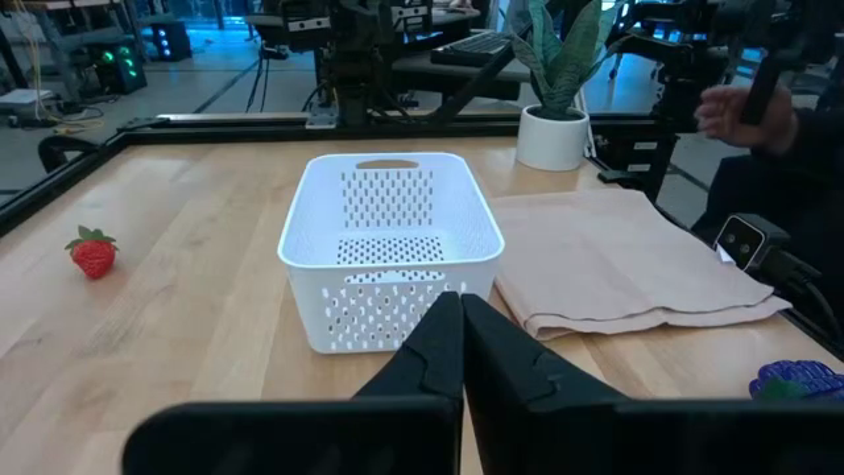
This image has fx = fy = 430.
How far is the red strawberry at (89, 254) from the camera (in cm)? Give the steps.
Real size: about 3.5 cm
Edge pixels: (80, 268), (104, 233)
Size in pixels = sqrt((104 - 80)^2 + (268 - 233)^2) = 42 px
Distance from the camera = focal length * real size / size in pixels = 430 * 3.5 / 42 = 35.8 cm
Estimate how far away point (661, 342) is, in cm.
31.6
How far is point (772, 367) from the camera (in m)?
0.260
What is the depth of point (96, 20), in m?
3.271
